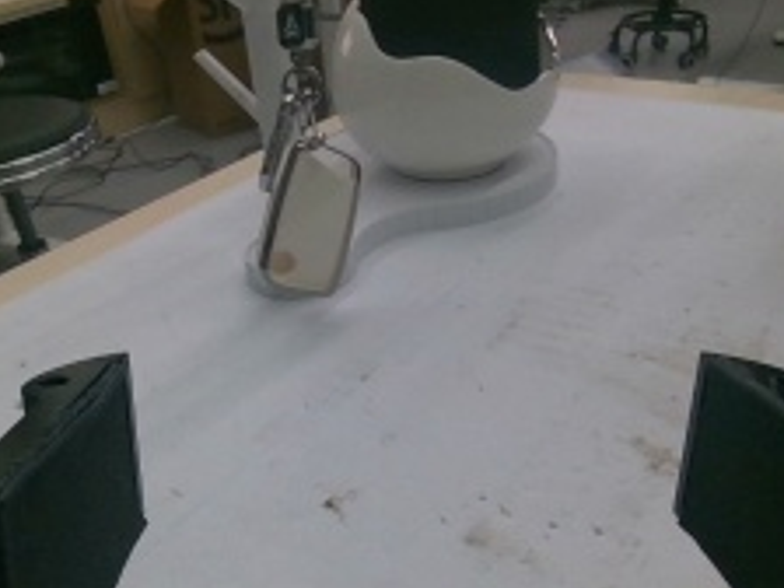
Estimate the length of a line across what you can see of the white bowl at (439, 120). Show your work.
True size: about 11.6 cm
Opposite edges: (334, 72), (530, 137)
Apparent size = sqrt((530 - 334)^2 + (137 - 72)^2) = 206 px
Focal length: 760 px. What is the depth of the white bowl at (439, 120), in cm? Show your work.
Depth = focal length * true size / apparent size = 760 * 11.6 / 206 = 42.8 cm
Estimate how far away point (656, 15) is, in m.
3.034
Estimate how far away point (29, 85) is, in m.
2.401
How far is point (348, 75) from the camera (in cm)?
41.9
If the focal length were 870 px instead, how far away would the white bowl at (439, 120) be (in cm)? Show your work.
Depth = focal length * true size / apparent size = 870 * 11.6 / 206 = 49.0 cm
